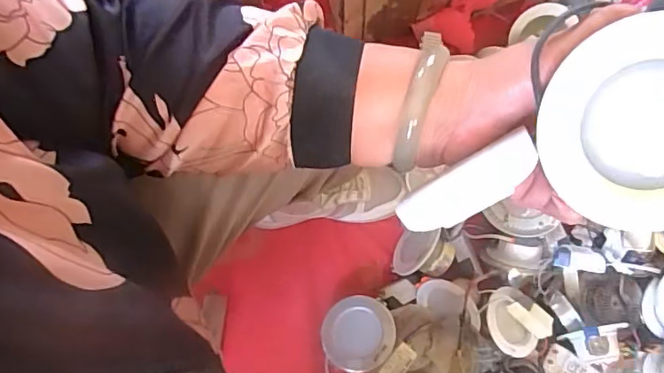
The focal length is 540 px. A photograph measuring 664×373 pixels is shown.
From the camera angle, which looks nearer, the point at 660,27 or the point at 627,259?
the point at 660,27

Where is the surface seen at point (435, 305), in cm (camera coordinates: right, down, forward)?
(14.9, 17.0, 76.5)

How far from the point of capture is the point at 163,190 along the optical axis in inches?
15.50

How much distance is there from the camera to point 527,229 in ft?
2.388

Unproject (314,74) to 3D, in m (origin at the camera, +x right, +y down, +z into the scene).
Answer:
(-0.009, -0.060, 0.294)

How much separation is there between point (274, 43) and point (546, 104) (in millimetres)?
145

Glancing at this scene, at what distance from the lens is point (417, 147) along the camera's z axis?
12.31 inches

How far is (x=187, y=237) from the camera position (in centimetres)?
41.4

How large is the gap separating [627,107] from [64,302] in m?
0.266

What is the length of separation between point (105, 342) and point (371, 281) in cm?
59.6

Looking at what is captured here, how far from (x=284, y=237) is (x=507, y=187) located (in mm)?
589

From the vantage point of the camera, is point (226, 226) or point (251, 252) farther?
point (251, 252)

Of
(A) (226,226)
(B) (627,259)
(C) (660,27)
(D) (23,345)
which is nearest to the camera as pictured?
(D) (23,345)

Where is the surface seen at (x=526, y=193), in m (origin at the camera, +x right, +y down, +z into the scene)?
(0.111, 0.004, 0.301)

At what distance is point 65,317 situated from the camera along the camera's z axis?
22.8cm

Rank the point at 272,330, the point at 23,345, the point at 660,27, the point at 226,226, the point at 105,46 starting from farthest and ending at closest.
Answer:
the point at 272,330
the point at 226,226
the point at 105,46
the point at 660,27
the point at 23,345

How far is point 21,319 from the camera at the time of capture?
0.690 ft

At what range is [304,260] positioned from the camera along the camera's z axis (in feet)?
2.714

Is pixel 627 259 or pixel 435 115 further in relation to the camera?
pixel 627 259

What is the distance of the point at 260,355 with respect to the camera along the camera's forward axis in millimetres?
792

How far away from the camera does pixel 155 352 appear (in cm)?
26.4

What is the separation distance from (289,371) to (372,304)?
6.27 inches

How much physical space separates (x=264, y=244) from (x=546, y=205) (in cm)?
58.1
